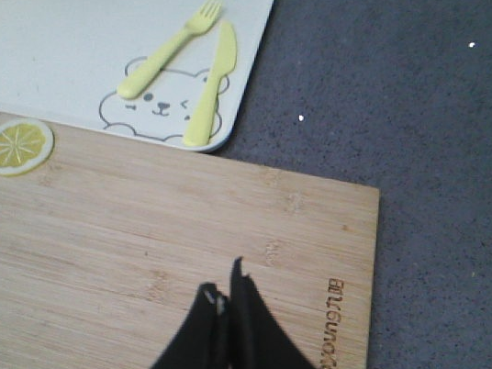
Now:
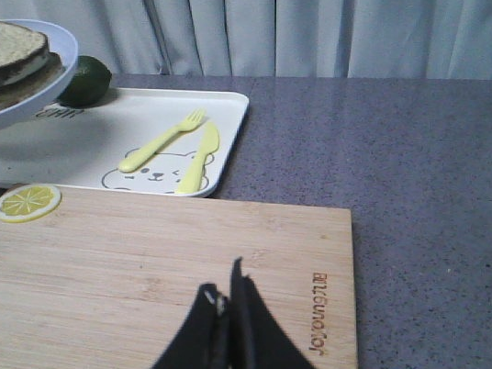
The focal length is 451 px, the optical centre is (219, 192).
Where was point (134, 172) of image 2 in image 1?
[136, 99]
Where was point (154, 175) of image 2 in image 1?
[159, 107]
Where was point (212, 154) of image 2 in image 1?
[227, 77]
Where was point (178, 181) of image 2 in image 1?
[187, 118]
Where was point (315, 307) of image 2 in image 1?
[327, 324]
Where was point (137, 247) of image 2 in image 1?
[141, 224]
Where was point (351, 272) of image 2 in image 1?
[370, 280]
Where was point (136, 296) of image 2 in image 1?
[141, 293]
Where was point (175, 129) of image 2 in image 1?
[185, 31]
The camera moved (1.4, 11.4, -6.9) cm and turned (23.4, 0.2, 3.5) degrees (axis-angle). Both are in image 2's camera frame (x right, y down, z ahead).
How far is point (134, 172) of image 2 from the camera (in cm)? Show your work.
Same point in image 1: (136, 99)
Lens distortion: small
With the camera's turn undone = (136, 99) rotated by (-23.4, -0.2, -3.5) degrees = (134, 291)
Shift in y = 291 - 172 = 119 px
Pixels from centre = 291 - 192 = 99 px
Depth = (focal length × move down - pixels from centre × move ahead) / shift = (451 × 11.4 - 99 × (-6.9)) / 119 = (5141.4 - (-683.1)) / 119 = 5824.5 / 119 = 48.9 cm
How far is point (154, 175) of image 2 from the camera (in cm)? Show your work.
Same point in image 1: (159, 107)
Lens distortion: small
With the camera's turn undone = (159, 107) rotated by (-23.4, -0.2, -3.5) degrees = (157, 298)
Shift in y = 298 - 175 = 123 px
Pixels from centre = 298 - 192 = 106 px
Depth = (focal length × move down - pixels from centre × move ahead) / shift = (451 × 11.4 - 106 × (-6.9)) / 123 = (5141.4 - (-731.4)) / 123 = 5872.8 / 123 = 47.7 cm
